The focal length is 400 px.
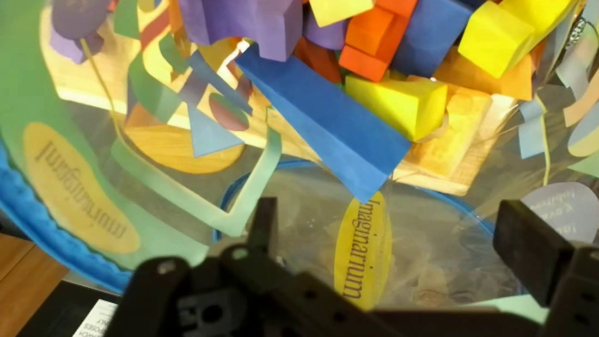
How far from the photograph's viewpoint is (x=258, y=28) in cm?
27.3

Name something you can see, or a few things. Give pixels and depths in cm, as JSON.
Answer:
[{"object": "purple arch", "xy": [243, 8], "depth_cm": 26.8}, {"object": "blue block", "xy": [323, 122], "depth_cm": 29.8}, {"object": "yellow block", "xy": [398, 102], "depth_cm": 29.3}]

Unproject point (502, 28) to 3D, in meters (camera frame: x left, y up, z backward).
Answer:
(-0.126, 0.087, -0.244)

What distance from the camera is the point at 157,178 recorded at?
258 millimetres

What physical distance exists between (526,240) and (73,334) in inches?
87.47

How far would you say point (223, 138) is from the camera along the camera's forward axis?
0.960ft

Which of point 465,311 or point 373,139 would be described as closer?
point 465,311

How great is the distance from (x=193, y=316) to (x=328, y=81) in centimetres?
23.1

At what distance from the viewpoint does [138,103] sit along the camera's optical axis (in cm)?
25.2

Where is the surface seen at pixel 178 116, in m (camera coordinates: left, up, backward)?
(0.081, 0.035, -0.274)

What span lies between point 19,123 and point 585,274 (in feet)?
0.656

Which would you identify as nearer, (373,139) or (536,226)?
(536,226)

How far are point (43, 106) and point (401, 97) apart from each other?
0.218 metres

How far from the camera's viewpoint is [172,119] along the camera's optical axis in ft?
0.889

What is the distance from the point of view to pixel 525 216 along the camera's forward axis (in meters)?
0.139

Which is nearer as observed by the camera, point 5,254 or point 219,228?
point 219,228

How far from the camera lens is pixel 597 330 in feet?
0.257

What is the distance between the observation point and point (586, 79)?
0.849ft
